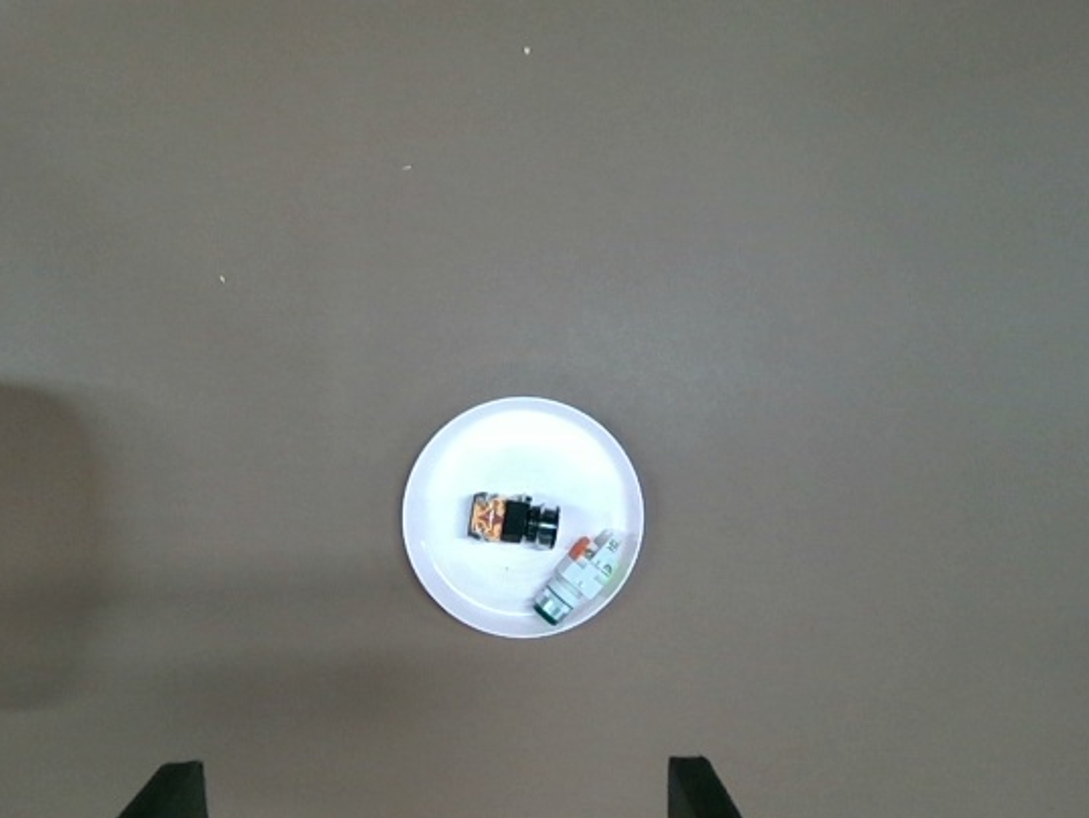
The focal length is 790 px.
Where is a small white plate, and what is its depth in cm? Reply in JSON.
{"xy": [525, 436], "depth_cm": 61.0}
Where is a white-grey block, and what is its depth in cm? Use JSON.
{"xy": [579, 582], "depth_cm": 58.3}
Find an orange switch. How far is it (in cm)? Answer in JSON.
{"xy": [509, 519], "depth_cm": 58.8}
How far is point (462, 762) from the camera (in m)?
0.62
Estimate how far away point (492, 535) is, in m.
0.59
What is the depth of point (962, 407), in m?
0.62
